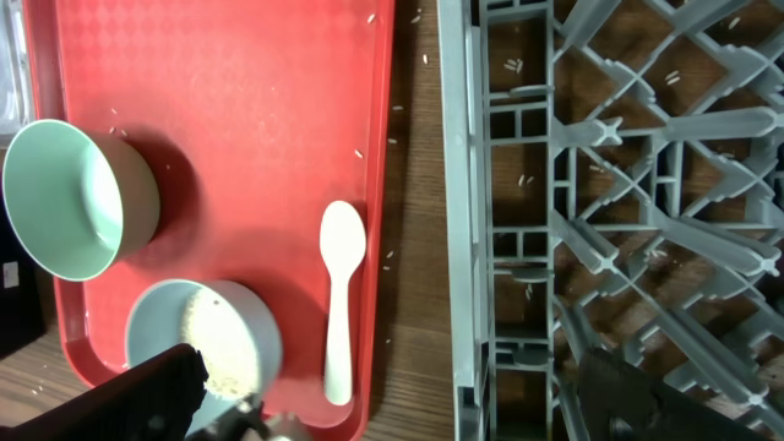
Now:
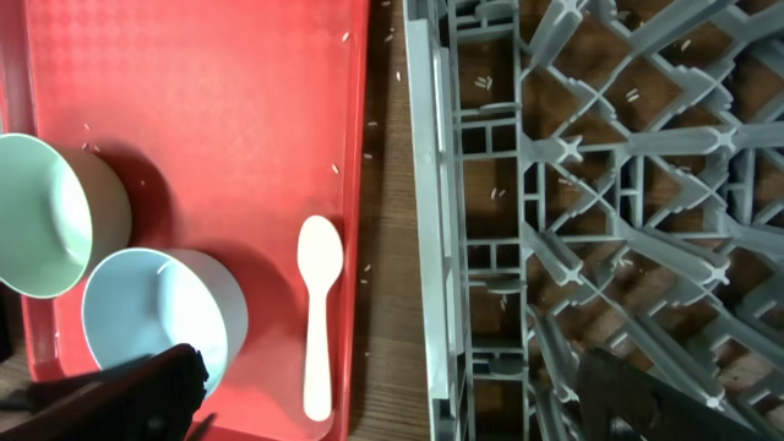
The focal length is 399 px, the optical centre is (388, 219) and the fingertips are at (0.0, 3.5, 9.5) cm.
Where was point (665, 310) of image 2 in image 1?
[700, 304]
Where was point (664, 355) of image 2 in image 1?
[701, 350]
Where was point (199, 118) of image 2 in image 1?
[223, 102]
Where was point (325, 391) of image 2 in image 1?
[345, 376]
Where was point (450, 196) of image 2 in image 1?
[478, 182]
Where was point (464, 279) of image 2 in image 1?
[490, 268]
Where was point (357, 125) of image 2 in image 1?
[381, 109]
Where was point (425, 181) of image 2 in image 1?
[455, 166]
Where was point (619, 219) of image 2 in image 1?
[654, 208]
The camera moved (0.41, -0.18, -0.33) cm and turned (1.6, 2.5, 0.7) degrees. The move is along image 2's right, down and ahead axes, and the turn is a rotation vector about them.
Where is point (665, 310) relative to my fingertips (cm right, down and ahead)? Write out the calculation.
Match in image 1: (700, 304)
Lens distortion: small
Corrected for the turn = (700, 304) rotated by (-1.6, -2.5, -0.7) degrees = (676, 309)
Shift in x = 676 - 665 = 11 px
Pixels from centre = 676 - 388 = 288 px
Depth = (focal length * move right - pixels from centre * move ahead) / shift = (399 * 0.41 - 288 * (-0.33)) / 11 = (163.59 - (-95.04)) / 11 = 258.63 / 11 = 23.5 cm
Right of the camera: about 16.6 cm
Down from the camera: about 5.4 cm
From the fingertips = (right, down, depth) - fingertips = (16.6, 5.4, 23.5) - (0.0, 3.5, 9.5) = (16.6, 1.9, 14.0) cm
Between the fingers? no
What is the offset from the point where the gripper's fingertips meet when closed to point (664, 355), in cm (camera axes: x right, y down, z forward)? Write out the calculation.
Match in image 1: (701, 350)
Lens distortion: small
Corrected for the turn = (701, 350) rotated by (-1.6, -2.5, -0.7) degrees = (678, 354)
Shift in x = 678 - 664 = 14 px
Pixels from centre = 678 - 388 = 290 px
Depth = (focal length * move right - pixels from centre * move ahead) / shift = (399 * 0.41 - 290 * (-0.33)) / 14 = (163.59 - (-95.7)) / 14 = 259.29 / 14 = 18.5 cm
Right of the camera: about 13.0 cm
Down from the camera: about 6.5 cm
From the fingertips = (right, down, depth) - fingertips = (13.0, 6.5, 18.5) - (0.0, 3.5, 9.5) = (13.0, 3.0, 9.0) cm
Between the fingers? no
